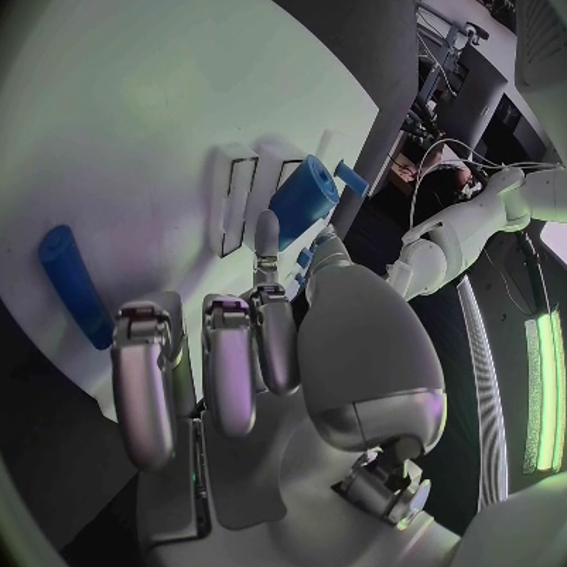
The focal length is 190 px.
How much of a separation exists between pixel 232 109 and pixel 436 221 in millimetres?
379

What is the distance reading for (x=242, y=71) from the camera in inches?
2.56

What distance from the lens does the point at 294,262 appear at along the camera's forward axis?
29.4 centimetres

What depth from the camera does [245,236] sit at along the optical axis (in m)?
0.126

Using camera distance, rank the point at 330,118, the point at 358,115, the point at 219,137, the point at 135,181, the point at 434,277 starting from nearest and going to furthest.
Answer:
the point at 135,181
the point at 219,137
the point at 330,118
the point at 358,115
the point at 434,277

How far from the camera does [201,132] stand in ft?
0.232

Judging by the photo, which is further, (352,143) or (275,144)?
(352,143)

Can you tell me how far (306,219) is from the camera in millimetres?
113

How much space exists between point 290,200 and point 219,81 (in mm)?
64

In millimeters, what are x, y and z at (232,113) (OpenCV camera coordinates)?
(-26, -66, 77)

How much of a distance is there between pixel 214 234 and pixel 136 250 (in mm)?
47

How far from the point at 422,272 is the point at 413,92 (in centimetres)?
42.7

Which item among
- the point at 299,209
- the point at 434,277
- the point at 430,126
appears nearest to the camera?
the point at 299,209

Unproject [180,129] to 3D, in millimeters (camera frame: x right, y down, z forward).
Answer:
(-44, -50, 62)

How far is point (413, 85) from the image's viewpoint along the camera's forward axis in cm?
30.1

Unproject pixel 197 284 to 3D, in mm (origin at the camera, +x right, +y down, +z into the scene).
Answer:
(-63, 1, 132)

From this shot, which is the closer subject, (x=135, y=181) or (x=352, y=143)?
(x=135, y=181)

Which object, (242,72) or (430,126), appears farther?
(430,126)

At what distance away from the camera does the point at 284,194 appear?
108 millimetres

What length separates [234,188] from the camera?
0.303ft

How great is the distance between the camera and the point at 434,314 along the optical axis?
5.171 feet

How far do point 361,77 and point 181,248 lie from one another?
0.678 feet

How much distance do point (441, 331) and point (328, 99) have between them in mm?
2129
